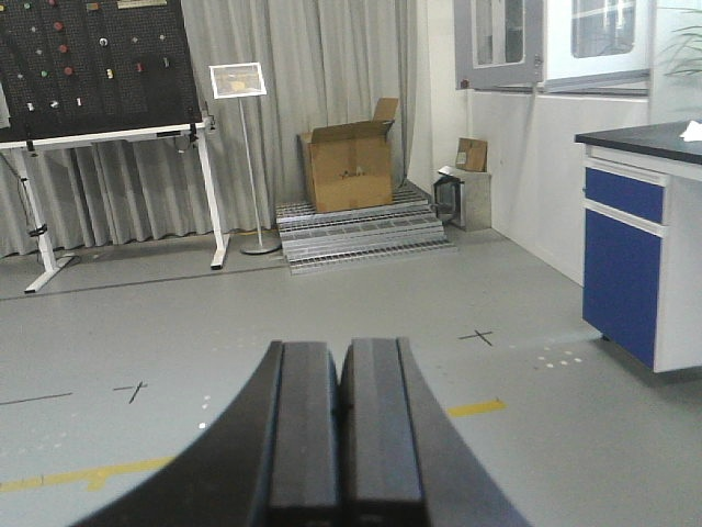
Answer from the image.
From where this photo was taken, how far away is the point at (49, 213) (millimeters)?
3672 mm
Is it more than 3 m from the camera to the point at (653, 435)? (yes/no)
no
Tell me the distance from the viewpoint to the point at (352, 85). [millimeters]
3764 mm
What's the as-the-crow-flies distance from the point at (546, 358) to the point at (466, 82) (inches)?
55.5 in
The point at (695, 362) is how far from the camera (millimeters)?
1636 mm
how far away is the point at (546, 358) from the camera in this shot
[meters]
1.929 m
